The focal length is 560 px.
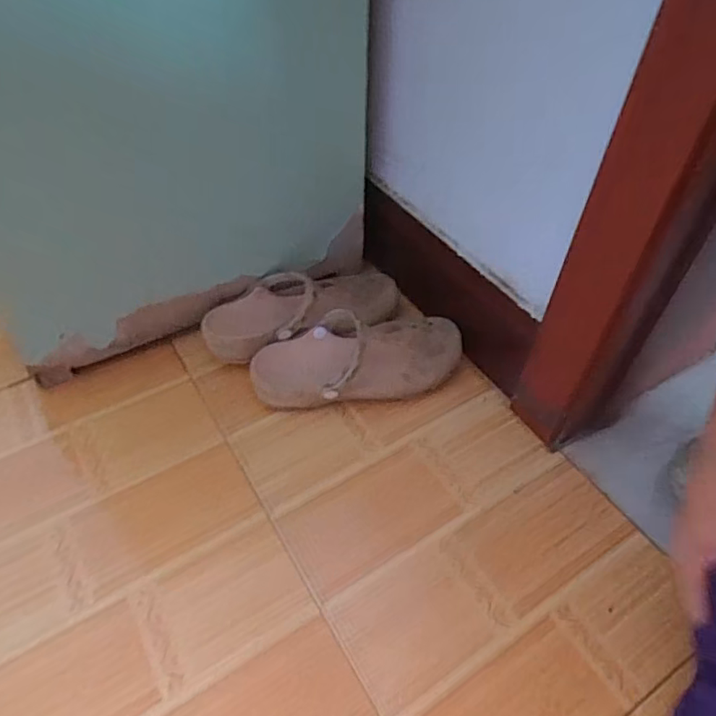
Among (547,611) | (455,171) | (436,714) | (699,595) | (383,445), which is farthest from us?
(455,171)

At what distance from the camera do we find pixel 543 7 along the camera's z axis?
49.6 centimetres

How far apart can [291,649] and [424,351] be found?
33.0 cm

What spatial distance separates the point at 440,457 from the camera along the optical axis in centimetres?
60.0

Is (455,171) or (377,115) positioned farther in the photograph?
(455,171)

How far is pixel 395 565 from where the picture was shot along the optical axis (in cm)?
51.9

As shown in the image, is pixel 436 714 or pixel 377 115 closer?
pixel 436 714

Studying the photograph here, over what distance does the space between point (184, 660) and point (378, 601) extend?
0.562ft

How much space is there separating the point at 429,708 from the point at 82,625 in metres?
0.30

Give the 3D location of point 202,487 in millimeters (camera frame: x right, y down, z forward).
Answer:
(-159, 132, 569)

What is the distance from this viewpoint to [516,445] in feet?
2.01

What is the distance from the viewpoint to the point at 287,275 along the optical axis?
2.263ft

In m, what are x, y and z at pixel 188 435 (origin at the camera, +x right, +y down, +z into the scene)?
(-0.187, 0.086, 0.614)

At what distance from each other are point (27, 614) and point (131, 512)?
0.381 ft

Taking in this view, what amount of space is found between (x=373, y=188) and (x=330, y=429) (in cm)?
29.9

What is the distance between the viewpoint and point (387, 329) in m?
0.66

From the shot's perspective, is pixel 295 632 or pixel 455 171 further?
pixel 455 171

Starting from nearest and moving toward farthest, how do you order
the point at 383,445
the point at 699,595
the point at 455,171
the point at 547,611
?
the point at 699,595 < the point at 547,611 < the point at 383,445 < the point at 455,171

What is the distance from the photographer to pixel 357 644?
1.564 feet

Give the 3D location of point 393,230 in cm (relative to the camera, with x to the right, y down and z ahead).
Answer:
(4.5, -16.2, 70.5)

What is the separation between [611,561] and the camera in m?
0.53

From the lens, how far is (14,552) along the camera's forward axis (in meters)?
0.51

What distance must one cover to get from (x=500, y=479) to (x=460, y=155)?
40.1 cm
